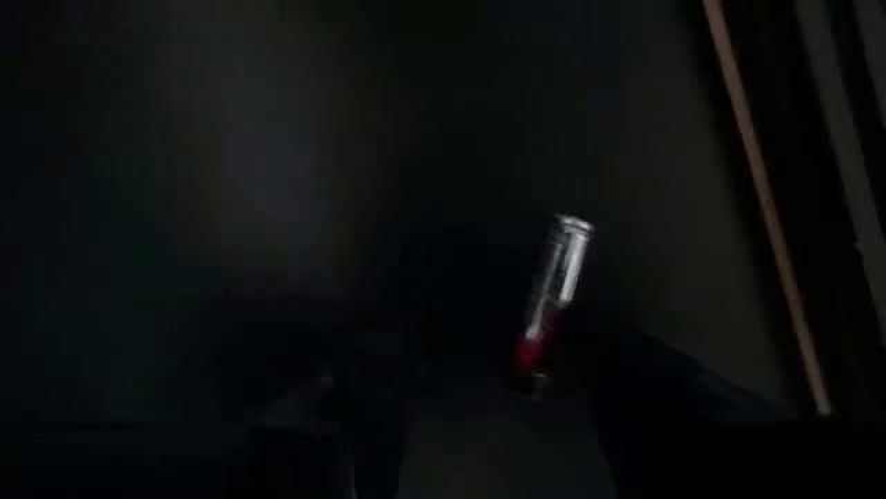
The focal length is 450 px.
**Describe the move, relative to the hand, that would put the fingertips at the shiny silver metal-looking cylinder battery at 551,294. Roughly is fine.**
right 15 millimetres, then up 7 millimetres, then forward 5 millimetres

